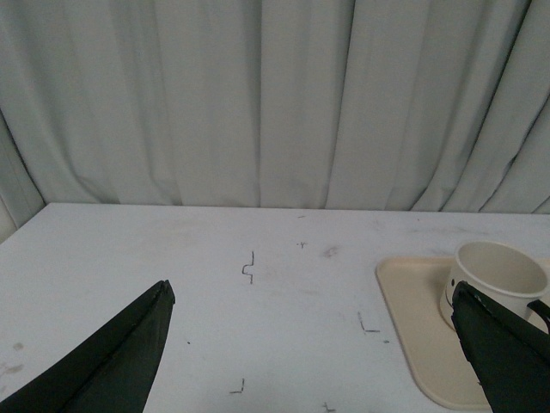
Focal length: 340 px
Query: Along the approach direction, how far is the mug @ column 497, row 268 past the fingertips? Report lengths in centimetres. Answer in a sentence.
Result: The approach depth from the fingertips to the mug @ column 497, row 268 is about 24.2 cm.
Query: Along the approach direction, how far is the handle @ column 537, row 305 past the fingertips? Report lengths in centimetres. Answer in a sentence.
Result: The approach depth from the fingertips to the handle @ column 537, row 305 is about 16.4 cm.
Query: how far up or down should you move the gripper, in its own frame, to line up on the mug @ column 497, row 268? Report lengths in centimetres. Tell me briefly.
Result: Shift 19.5 cm down.
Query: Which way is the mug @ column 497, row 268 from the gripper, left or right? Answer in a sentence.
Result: The side of the gripper that the mug @ column 497, row 268 is on is the right.
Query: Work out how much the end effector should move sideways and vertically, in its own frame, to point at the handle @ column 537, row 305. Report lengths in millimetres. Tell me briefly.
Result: It's 249 mm right and 177 mm down.
